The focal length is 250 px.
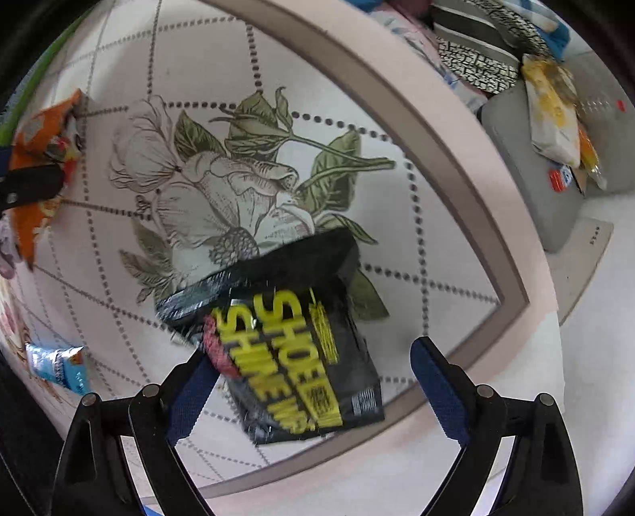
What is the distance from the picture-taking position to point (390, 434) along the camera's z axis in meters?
0.122

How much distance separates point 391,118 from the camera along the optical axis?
0.291 feet

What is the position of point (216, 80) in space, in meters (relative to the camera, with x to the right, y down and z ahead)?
(-0.045, -0.080, 0.083)

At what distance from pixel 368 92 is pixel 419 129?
0.087 ft

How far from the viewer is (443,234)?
9.9 centimetres

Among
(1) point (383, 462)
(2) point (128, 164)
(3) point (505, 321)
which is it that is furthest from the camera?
(1) point (383, 462)

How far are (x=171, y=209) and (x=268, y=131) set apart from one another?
0.174 feet

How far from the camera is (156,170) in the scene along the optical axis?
0.090 m

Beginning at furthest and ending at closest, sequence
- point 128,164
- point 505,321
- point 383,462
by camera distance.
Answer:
point 383,462, point 505,321, point 128,164

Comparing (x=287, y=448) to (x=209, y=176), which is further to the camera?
(x=287, y=448)

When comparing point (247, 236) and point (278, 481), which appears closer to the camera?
point (247, 236)

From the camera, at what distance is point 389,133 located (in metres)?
0.090

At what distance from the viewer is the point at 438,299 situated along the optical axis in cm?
10.5

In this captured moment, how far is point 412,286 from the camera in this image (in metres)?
0.103

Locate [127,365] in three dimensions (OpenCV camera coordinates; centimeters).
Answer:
(-11.9, 6.6, 11.0)

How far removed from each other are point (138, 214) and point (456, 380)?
0.148m

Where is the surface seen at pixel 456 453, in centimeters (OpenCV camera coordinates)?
(12.0, 16.5, 13.6)

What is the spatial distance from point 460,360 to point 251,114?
0.160m

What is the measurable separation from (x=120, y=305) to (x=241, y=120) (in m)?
0.113

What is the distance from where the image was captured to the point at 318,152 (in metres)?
0.092

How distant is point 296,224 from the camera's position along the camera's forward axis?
0.097 meters

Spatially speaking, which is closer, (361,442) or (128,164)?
(128,164)

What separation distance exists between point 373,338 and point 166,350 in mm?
107
